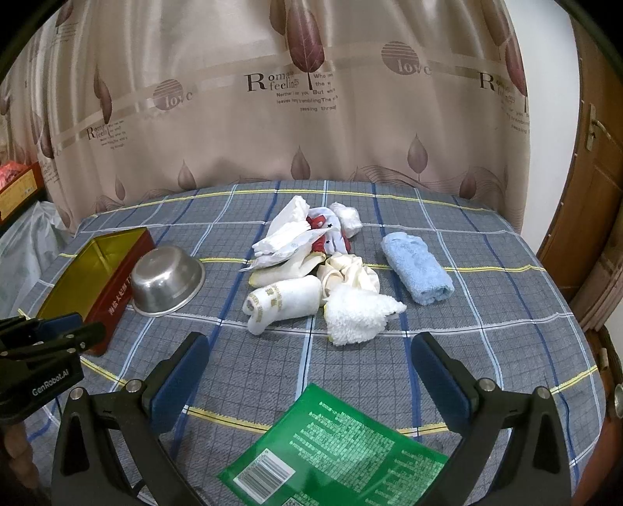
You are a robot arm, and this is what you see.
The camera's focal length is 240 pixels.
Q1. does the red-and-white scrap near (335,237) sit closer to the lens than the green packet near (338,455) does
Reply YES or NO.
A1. NO

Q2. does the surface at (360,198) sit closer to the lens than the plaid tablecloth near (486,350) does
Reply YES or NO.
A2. NO

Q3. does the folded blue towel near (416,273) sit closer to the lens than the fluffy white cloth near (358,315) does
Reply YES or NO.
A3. NO

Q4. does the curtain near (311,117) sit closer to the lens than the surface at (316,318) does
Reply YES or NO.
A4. NO

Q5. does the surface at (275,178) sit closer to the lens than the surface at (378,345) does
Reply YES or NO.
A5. NO

